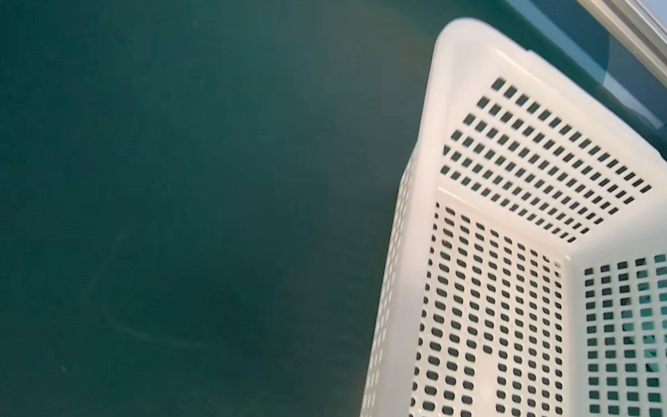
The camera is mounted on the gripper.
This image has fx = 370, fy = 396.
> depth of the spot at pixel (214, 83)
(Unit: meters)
roughly 0.252 meters
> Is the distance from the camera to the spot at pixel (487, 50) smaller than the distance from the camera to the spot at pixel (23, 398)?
no
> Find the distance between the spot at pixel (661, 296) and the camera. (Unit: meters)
roughly 0.239 meters
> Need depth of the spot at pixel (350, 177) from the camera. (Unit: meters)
roughly 0.264 meters
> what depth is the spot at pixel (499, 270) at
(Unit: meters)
roughly 0.285 meters
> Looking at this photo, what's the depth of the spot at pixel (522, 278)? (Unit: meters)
roughly 0.292 meters
